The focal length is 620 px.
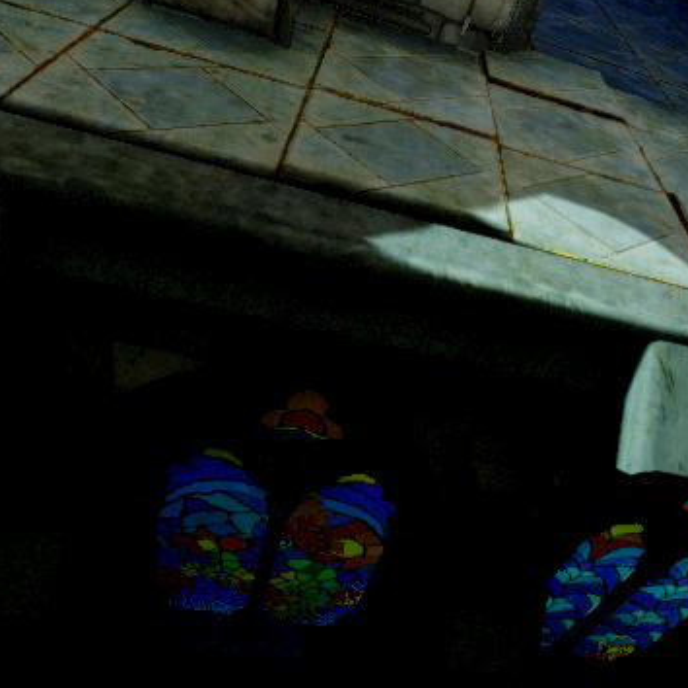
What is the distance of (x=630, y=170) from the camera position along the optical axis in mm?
3575

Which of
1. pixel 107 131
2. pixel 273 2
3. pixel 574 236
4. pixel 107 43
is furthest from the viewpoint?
pixel 273 2

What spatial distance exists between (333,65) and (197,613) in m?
5.22

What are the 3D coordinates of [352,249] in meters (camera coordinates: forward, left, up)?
(2.41, -0.05, 0.37)

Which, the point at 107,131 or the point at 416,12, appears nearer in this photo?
the point at 107,131

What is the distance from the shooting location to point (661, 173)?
12.0 feet

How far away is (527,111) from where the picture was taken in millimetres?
3860

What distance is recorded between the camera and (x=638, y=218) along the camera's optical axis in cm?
313

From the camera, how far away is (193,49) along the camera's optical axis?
11.0 ft

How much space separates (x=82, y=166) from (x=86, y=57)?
0.92 metres

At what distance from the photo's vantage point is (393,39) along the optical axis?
4.31 meters

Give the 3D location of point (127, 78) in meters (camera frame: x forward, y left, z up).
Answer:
(2.95, 0.96, 1.22)

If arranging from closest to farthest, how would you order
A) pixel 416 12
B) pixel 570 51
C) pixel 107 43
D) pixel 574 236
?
pixel 574 236 < pixel 107 43 < pixel 416 12 < pixel 570 51

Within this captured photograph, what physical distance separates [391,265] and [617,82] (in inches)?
142

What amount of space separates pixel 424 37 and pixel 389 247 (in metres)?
2.84

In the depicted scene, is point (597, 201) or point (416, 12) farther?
point (416, 12)

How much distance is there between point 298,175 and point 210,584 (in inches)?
203

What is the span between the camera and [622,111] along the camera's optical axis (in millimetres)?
4333

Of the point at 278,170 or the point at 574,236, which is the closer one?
the point at 278,170

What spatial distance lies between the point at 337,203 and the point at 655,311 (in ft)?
4.77

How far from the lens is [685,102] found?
485cm

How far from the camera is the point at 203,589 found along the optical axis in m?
6.54

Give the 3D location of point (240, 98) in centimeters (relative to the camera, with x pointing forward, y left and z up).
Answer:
(307, 48, 120)
